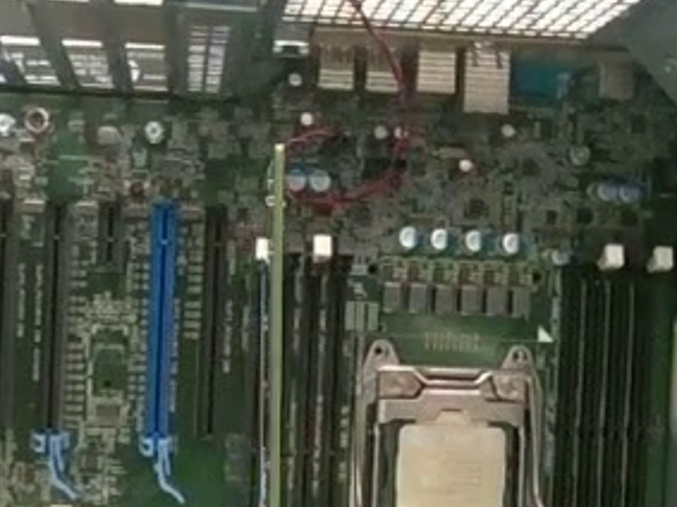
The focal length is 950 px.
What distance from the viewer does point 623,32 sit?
1.136 ft

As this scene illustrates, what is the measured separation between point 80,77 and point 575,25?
0.582 feet

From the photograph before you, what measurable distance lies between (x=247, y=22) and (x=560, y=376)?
196 mm

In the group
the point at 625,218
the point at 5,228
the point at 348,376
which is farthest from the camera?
the point at 625,218

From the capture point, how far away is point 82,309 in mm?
361

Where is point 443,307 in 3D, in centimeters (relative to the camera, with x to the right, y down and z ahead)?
(4.1, 2.2, 37.8)

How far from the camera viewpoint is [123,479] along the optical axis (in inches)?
14.07

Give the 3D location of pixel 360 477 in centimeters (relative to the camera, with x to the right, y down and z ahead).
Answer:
(0.8, 8.8, 36.7)

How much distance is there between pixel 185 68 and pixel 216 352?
109mm

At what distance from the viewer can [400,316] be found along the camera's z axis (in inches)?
14.97

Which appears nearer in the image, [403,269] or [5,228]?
[5,228]

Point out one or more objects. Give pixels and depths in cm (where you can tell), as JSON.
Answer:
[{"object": "processor socket", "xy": [446, 472], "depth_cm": 37.1}, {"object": "ram", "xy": [273, 381]}, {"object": "motherboard", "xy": [68, 479], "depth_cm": 35.3}]

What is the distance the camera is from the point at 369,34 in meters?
0.356

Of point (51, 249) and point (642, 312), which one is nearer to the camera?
point (51, 249)

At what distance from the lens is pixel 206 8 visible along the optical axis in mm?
269

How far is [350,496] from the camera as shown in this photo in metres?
0.370

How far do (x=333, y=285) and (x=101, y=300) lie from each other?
3.59 inches

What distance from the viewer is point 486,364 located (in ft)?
1.261
